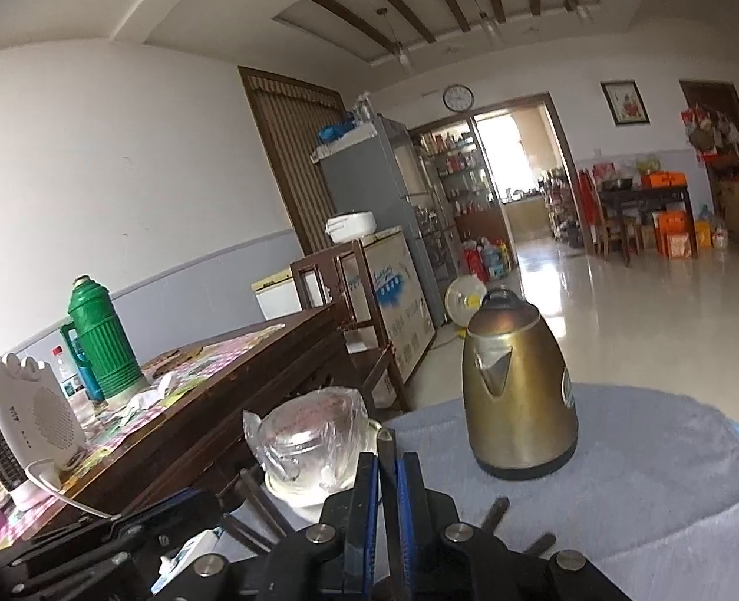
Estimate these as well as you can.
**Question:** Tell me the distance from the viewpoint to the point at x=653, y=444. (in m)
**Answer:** The point at x=653, y=444 sits about 0.346 metres away.

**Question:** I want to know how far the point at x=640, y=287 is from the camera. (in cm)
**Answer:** Maybe 239.7 centimetres.

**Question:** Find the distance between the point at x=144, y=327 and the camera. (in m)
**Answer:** I'd estimate 1.438 metres.

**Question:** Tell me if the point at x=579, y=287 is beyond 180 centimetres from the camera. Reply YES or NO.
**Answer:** YES.

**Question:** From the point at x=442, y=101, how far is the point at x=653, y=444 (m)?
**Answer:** Roughly 4.628 metres in a straight line.

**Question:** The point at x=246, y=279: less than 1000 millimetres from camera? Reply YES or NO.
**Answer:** NO.

